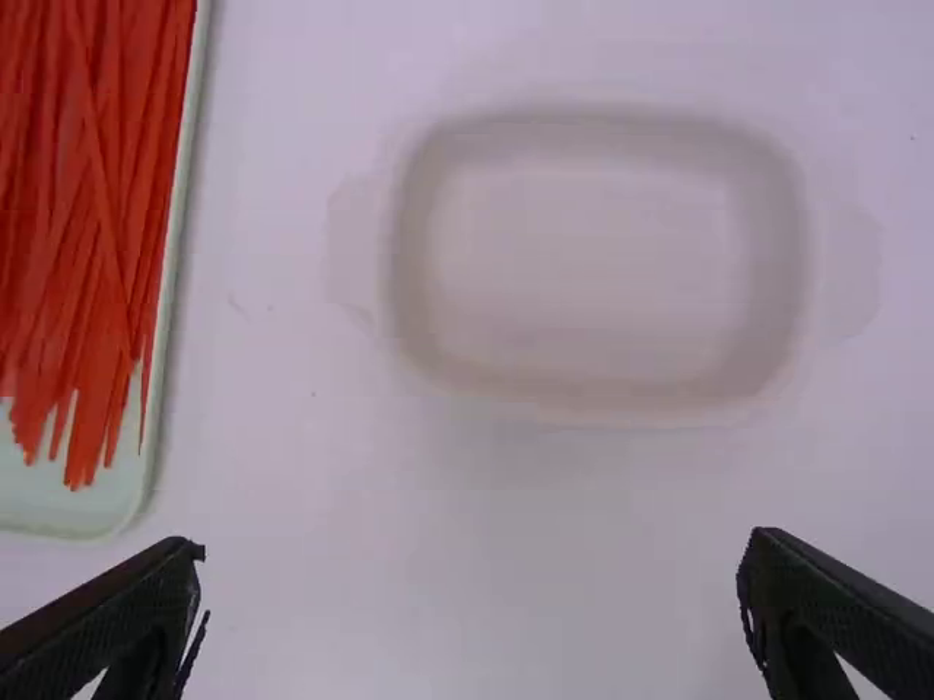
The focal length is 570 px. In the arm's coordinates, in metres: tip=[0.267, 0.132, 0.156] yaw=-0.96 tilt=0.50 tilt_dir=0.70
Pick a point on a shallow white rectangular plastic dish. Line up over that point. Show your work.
Shallow white rectangular plastic dish: pixel (597, 254)
Going straight down, the gripper lands at: (492, 444)
Offset right in the image ≈ 0.054 m
Offset up in the image ≈ 0.095 m
Image right, in the arm's axes = (cos(yaw), sin(yaw)) = (cos(-0.96), sin(-0.96)) = (0.574, -0.819)
Image up, in the arm's axes = (-sin(yaw), cos(yaw)) = (0.819, 0.574)
Move = offset right · image right + offset up · image up = 0.054 · (0.574, -0.819) + 0.095 · (0.819, 0.574) = (0.109, 0.010) m
New position = tip + move = (0.267, 0.132) + (0.109, 0.010) = (0.376, 0.142) m
Length of the move = √(0.109² + 0.010²) = 0.109 m
Lined up before moving (within 0.02 m)? 0.109 ≥ 0.02, so no
